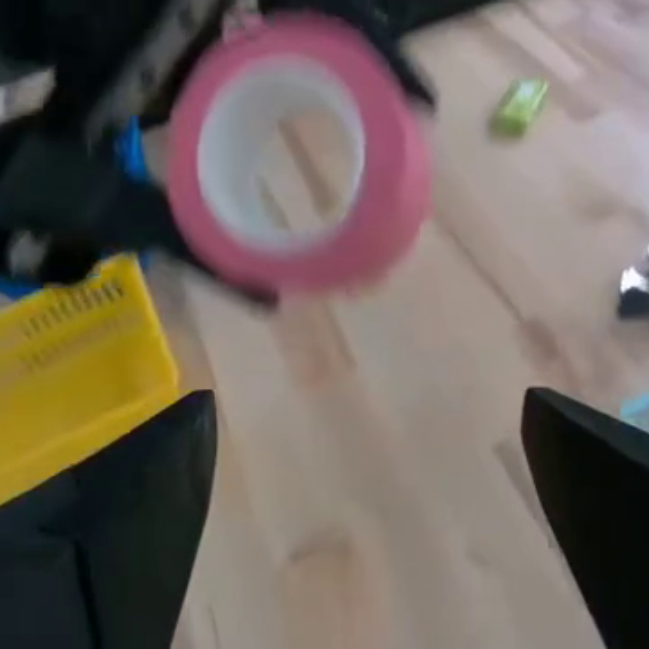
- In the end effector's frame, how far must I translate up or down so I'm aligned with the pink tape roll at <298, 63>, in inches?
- 2.5 inches up
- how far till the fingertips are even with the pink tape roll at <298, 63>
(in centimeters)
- about 5.4 centimeters
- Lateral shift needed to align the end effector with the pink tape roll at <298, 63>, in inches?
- 0.7 inches left
